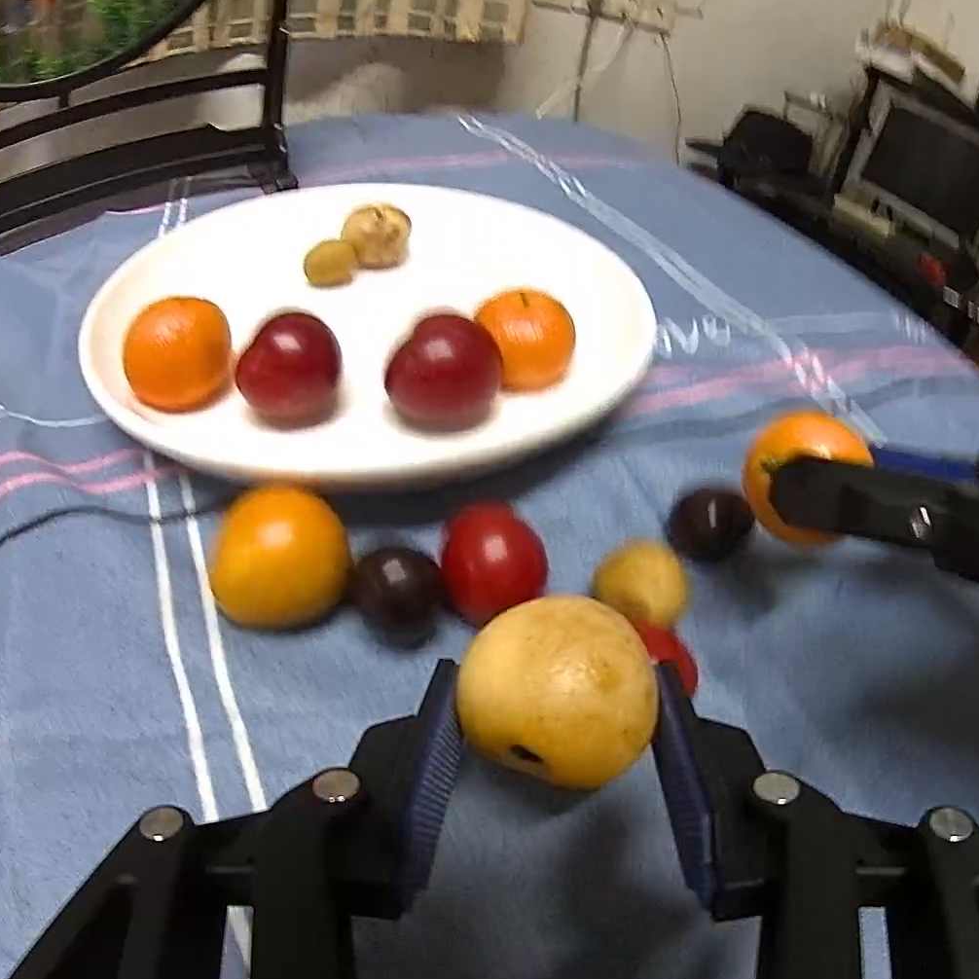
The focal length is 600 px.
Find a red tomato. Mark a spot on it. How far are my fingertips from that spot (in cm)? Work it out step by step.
Where the fingertips would meet: pixel (553, 676), depth ≈ 13.1 cm
Red tomato: pixel (491, 556), depth ≈ 15.7 cm
Ahead = object depth − fingertip depth = 15.7 − 13.1 = 2.6 cm
Right of the fingertips ≈ -1.6 cm
Down from the fingertips ≈ -2.5 cm
Distance = √(ahead² + right² + down²) = √(2.6² + (-1.6)² + (-2.5)²) = 3.9 cm
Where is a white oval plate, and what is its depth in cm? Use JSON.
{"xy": [475, 248], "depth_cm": 31.3}
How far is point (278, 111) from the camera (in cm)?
34.1
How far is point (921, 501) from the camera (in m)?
0.111
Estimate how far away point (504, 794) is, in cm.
13.8
